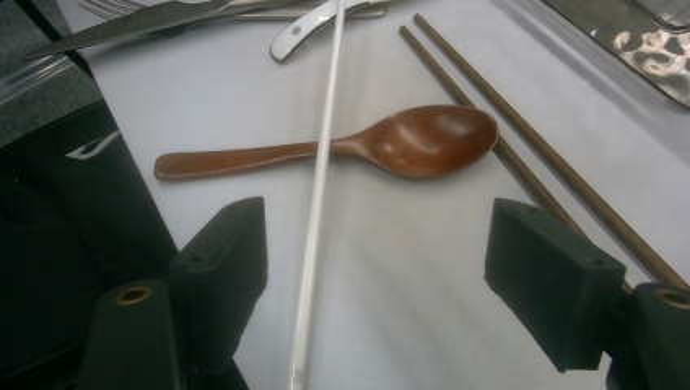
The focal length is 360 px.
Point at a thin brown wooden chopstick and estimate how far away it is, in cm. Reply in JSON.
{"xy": [650, 260], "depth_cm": 16.6}
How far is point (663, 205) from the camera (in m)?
0.177
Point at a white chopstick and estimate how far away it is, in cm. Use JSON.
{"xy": [303, 322], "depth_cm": 16.8}
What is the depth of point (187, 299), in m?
0.066
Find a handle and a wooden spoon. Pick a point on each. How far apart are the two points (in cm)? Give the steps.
Handle: at (194, 164), depth ≈ 19.4 cm
Wooden spoon: at (430, 140), depth ≈ 17.6 cm
Gap in the image plane ≈ 12.6 cm
Depth gap = 19.4 − 17.6 = 1.8 cm
Total distance = √(gap in the image plane² + depth gap²) = √(12.6² + 1.8²) = 12.7 cm
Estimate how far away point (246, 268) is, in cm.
8.3
